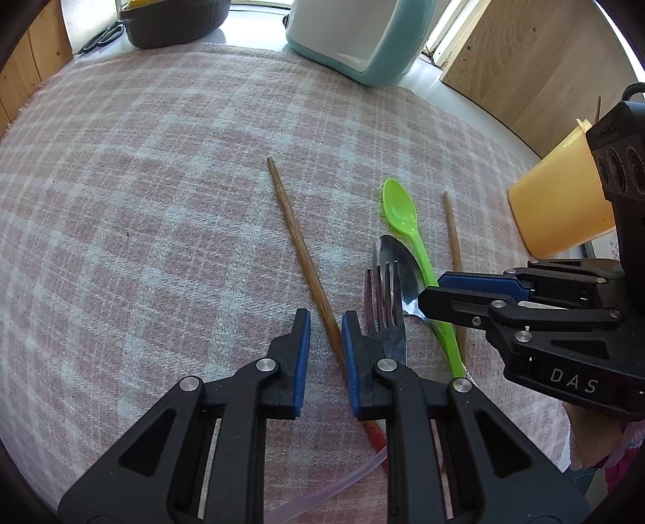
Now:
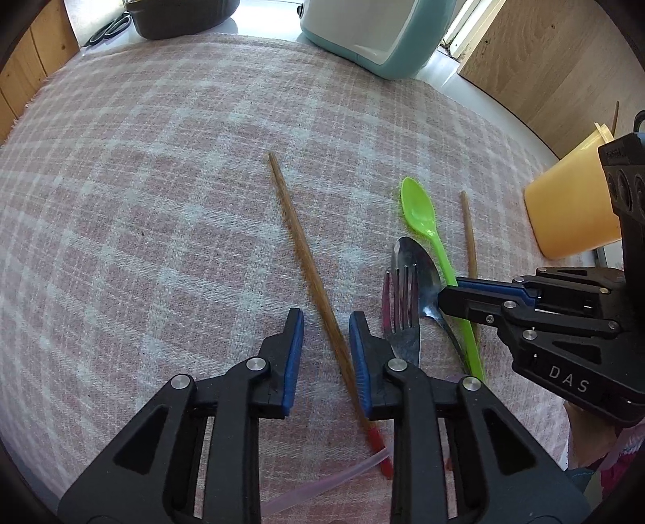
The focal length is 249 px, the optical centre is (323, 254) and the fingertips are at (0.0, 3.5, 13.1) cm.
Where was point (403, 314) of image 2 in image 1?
[387, 312]
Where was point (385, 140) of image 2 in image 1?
[366, 144]
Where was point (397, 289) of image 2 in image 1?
[380, 287]
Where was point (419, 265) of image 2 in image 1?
[401, 263]
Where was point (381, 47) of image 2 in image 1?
[363, 55]
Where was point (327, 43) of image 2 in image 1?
[311, 52]
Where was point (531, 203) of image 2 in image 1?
[516, 203]
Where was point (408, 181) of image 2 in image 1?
[389, 181]
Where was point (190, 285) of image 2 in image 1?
[172, 284]
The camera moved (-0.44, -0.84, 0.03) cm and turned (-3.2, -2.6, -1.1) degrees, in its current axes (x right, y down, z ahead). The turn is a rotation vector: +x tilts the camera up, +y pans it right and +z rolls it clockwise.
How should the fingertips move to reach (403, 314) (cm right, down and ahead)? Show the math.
Match in image 1: (387, 312)
Lens distortion: small
Corrected for the turn = (387, 312) rotated by (3.2, 2.6, 1.1) degrees = (397, 299)
Parallax in y = 299 − 314 = -15 px
Pixels from centre = 299 − 254 = 45 px
Depth = (focal length × move down − pixels from centre × move ahead) ÷ parallax = (249 × (-0.84) − 45 × 0.03) ÷ (-15) = (-209.16 − 1.35) ÷ (-15) = -210.51 ÷ (-15) = 14.0 cm
Right of the camera ≈ 4.8 cm
Down from the camera ≈ 3.6 cm
Offset = (right, down, depth) − fingertips = (4.8, 3.6, 14.0) − (0.0, 3.5, 13.1) = (4.8, 0.1, 0.9) cm
Between the fingers? maybe
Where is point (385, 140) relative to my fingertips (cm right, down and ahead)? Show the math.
Match in image 1: (366, 144)
Lens distortion: too large to triangulate
Depth by eye ≈ 17.7 cm
Right of the camera ≈ 4.9 cm
Down from the camera ≈ -9.0 cm
Offset = (right, down, depth) − fingertips = (4.9, -9.0, 17.7) − (0.0, 3.5, 13.1) = (4.9, -12.5, 4.6) cm
Between the fingers? no
